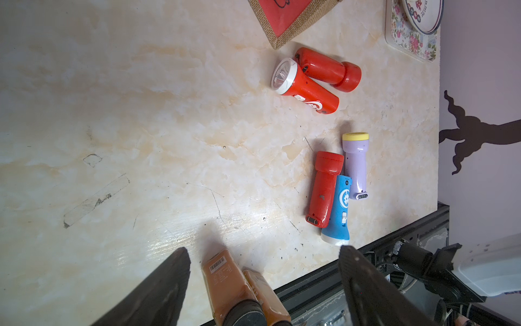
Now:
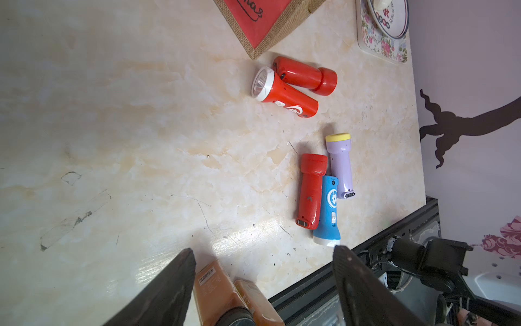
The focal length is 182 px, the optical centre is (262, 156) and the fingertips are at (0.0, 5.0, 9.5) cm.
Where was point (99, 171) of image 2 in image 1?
[119, 154]
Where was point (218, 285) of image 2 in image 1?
[229, 275]
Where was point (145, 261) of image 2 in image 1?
[160, 245]
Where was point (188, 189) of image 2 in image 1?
[203, 179]
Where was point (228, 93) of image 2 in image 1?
[248, 83]
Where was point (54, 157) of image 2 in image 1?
[76, 139]
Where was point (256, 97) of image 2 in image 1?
[276, 89]
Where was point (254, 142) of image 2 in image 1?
[271, 135]
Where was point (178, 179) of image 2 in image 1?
[194, 168]
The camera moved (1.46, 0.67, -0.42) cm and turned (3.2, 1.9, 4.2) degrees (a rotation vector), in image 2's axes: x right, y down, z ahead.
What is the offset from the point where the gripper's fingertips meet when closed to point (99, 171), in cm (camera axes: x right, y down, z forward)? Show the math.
Match in image 1: (119, 154)
Lens distortion: small
Without the rotation = (119, 154) rotated by (-3.2, -1.9, -4.2) degrees = (109, 175)
Shift in x = 109 − 99 = 10 px
Pixels from centre = 109 − 262 = -153 px
Depth = (focal length × move right − pixels from centre × move ahead) / shift = (182 × 1.46 − (-153) × (-0.42)) / 10 = (265.72 − 64.26) / 10 = 201.46 / 10 = 20.1 cm
Right of the camera ≈ -18.0 cm
Down from the camera ≈ 1.5 cm
From the fingertips = (right, down, depth) − fingertips = (-18.0, 1.5, 20.1) − (0.0, 5.0, 9.5) = (-18.0, -3.5, 10.6) cm
Between the fingers? no
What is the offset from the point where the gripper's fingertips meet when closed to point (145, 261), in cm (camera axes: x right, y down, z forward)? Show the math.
Match in image 1: (160, 245)
Lens distortion: small, but non-square pixels can throw off triangulation
Depth by eye ≈ 22.0 cm
Right of the camera ≈ -14.2 cm
Down from the camera ≈ 11.9 cm
From the fingertips = (right, down, depth) − fingertips = (-14.2, 11.9, 22.0) − (0.0, 5.0, 9.5) = (-14.2, 6.9, 12.5) cm
Between the fingers? no
